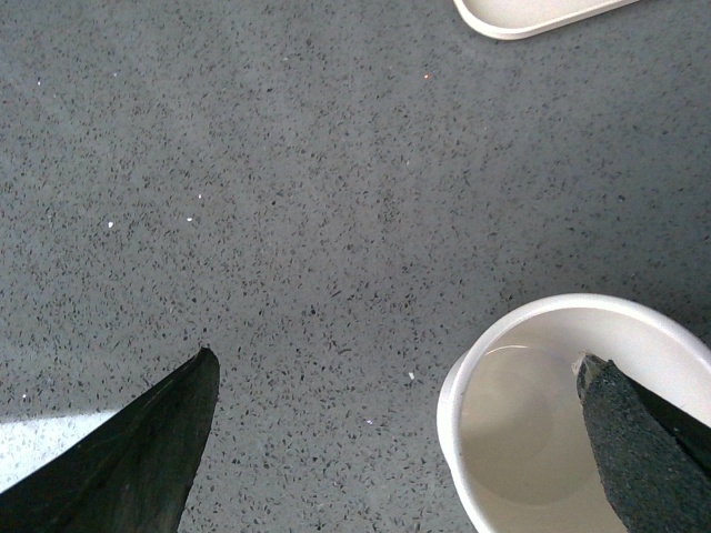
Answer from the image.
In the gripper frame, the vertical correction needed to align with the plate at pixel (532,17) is 7.1 cm up.
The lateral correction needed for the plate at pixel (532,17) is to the right.
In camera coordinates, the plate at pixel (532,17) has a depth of 28.6 cm.
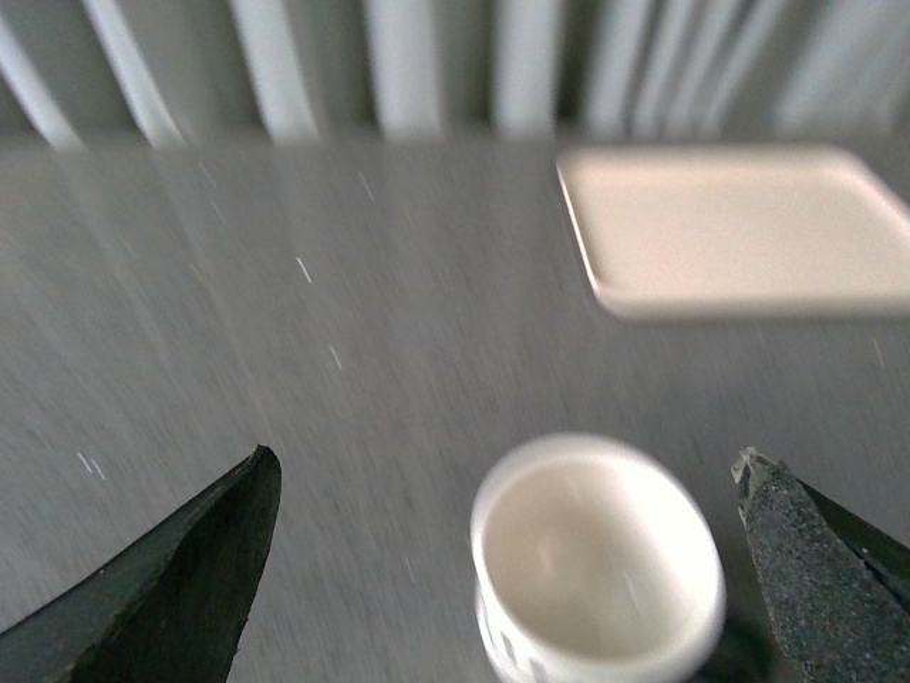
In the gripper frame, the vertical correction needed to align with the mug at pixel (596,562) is 17.3 cm down.
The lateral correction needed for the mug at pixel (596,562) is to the right.
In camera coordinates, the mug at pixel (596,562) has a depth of 29.5 cm.
